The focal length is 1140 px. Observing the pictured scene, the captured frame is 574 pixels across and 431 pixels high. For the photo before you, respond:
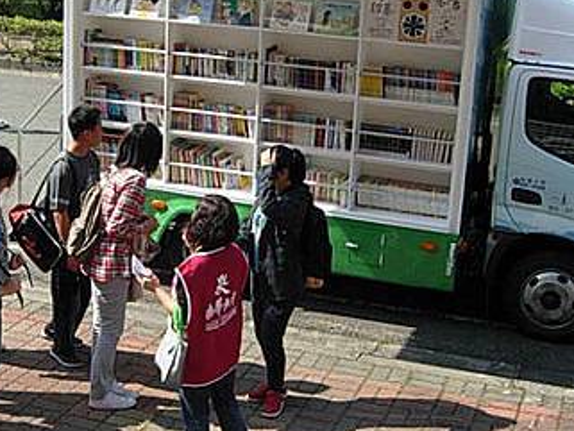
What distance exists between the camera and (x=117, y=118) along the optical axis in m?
8.84

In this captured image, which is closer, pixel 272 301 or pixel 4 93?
pixel 272 301

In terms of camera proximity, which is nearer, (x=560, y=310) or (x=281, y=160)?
(x=281, y=160)

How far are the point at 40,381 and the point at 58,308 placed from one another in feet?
1.58

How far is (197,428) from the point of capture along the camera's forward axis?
18.3 feet

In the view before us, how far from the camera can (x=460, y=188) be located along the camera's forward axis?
26.1ft

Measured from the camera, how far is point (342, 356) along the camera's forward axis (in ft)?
25.5

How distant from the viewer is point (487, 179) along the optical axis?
28.0ft

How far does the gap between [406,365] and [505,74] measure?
2.17 metres

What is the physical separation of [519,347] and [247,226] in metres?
2.24

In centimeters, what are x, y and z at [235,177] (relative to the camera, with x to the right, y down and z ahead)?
(-39, -28, 861)

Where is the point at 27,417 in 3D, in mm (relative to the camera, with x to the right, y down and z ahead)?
(-1504, 1175, 6565)

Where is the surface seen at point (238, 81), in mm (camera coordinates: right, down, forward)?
(-357, -994, 8450)

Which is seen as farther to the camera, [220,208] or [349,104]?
[349,104]

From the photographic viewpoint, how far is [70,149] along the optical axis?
6.89 m

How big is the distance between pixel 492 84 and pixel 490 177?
0.69 meters

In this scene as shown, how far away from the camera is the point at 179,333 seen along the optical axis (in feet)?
17.7

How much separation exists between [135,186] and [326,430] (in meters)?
1.79

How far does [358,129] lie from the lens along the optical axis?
27.0 ft

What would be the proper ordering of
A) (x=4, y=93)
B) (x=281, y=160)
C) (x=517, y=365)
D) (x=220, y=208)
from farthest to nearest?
1. (x=4, y=93)
2. (x=517, y=365)
3. (x=281, y=160)
4. (x=220, y=208)

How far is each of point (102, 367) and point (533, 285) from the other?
3289 mm

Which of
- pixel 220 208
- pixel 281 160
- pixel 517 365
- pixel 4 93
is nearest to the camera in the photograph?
pixel 220 208

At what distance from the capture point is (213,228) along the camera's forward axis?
5355 mm
